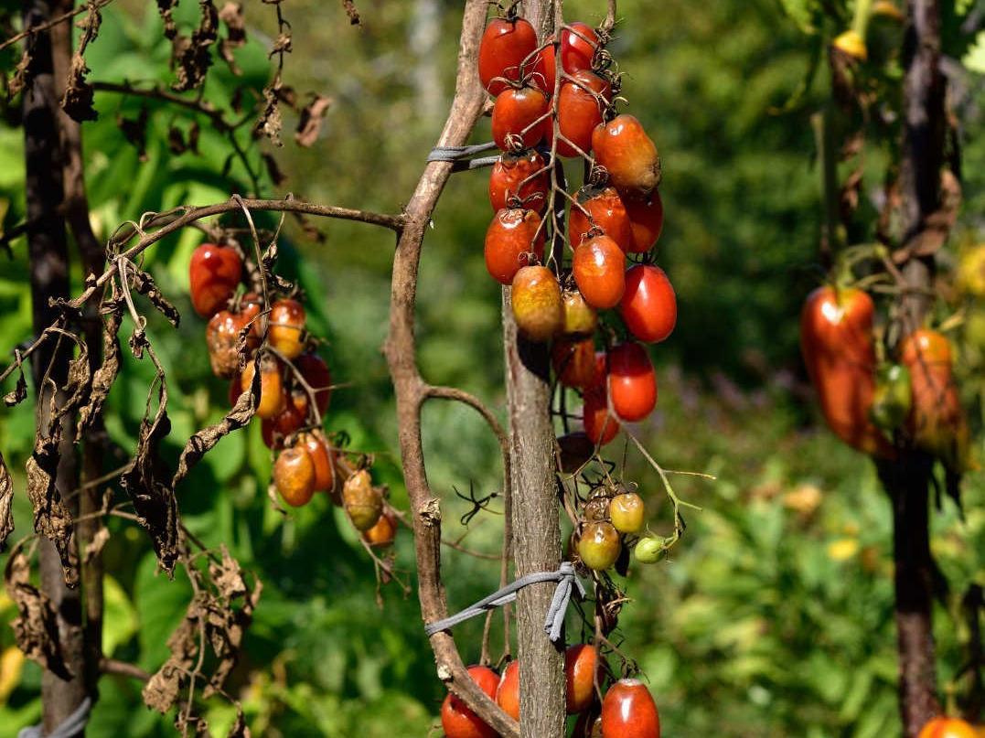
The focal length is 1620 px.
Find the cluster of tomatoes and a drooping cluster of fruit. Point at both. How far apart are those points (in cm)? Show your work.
Cluster of tomatoes: pixel (281, 389), depth ≈ 104.6 cm
Drooping cluster of fruit: pixel (591, 218), depth ≈ 89.4 cm
Offset across the image ≈ 21.4 cm
Depth offset = 104.6 − 89.4 = 15.2 cm
Distance = √(offset across the image² + depth offset²) = √(21.4² + 15.2²) = 26.2 cm
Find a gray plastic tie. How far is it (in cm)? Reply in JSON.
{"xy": [509, 595], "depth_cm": 95.3}
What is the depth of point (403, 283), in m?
0.954
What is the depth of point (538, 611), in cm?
93.3
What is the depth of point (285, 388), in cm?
106.0
